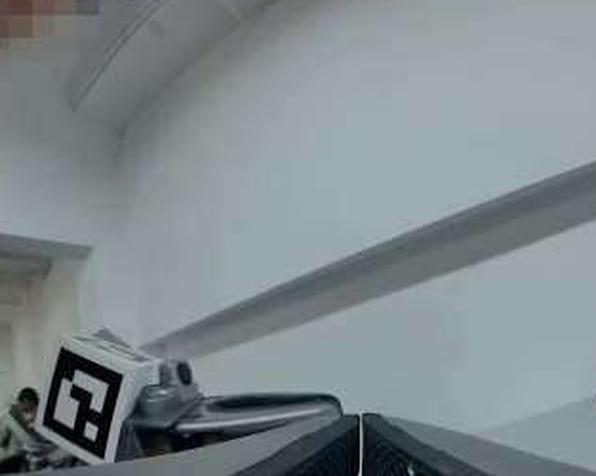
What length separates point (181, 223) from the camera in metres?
1.39

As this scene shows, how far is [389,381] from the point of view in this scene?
2.938ft

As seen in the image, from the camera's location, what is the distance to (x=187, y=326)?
1266 mm

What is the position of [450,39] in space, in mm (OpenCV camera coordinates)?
(517, -747, 862)

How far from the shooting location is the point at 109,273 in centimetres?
157.4

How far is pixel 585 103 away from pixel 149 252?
195.4 cm

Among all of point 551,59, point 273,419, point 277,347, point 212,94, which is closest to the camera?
point 273,419

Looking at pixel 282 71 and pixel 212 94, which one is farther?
pixel 212 94

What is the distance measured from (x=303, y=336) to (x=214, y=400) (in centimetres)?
94.5

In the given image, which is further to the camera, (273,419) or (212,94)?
(212,94)

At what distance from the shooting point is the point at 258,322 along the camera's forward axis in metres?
1.22

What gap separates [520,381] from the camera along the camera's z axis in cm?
67.6

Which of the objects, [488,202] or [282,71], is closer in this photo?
[488,202]

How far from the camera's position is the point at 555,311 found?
0.66 meters

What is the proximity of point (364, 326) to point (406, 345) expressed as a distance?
166 mm

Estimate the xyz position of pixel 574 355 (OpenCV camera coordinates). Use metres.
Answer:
(0.858, 0.354, 0.603)

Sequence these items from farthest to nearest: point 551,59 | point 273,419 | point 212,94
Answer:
point 212,94
point 551,59
point 273,419

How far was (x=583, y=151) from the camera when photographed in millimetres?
577

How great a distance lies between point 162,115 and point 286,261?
1.37 metres

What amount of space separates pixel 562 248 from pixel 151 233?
6.001 ft

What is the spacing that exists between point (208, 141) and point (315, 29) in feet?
2.37

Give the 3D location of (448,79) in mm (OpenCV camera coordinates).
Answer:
(483, -555, 839)

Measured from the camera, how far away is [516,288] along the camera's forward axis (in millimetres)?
740
